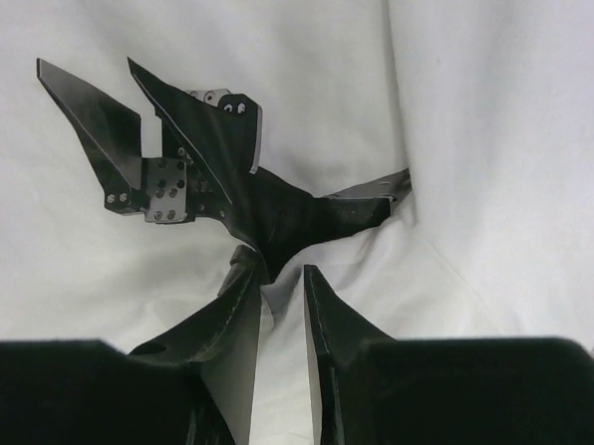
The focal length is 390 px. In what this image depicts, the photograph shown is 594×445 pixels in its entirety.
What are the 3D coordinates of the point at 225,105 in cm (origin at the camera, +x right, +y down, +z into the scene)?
(-2.4, -4.0, 13.1)

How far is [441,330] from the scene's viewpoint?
0.628 feet

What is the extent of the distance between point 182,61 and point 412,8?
0.257 feet

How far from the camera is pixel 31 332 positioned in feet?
0.62

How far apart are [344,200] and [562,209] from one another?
100mm

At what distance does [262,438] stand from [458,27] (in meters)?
0.23

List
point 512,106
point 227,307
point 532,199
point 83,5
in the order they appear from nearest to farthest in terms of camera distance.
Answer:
point 227,307 → point 83,5 → point 512,106 → point 532,199

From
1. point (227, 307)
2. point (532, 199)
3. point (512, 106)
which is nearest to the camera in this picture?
point (227, 307)

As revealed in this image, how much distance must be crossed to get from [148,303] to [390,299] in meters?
0.11

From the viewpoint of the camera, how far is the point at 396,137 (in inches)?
5.96

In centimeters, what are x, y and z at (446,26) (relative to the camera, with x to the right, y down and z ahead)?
(5.1, -6.6, 13.1)

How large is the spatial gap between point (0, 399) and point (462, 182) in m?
0.16

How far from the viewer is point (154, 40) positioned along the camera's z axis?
5.05 inches

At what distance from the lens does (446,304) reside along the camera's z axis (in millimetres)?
187

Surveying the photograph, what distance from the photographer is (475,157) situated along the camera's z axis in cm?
15.6

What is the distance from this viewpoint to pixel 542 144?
157mm

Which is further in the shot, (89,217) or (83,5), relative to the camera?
(89,217)

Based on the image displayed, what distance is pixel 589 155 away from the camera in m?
0.16

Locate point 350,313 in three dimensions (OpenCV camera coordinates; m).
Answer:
(0.013, 0.022, 0.097)

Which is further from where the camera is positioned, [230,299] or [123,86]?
[123,86]

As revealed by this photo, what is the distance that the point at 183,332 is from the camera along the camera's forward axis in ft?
0.28

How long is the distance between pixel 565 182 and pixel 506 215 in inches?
1.08

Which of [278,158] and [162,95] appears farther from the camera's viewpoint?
[278,158]
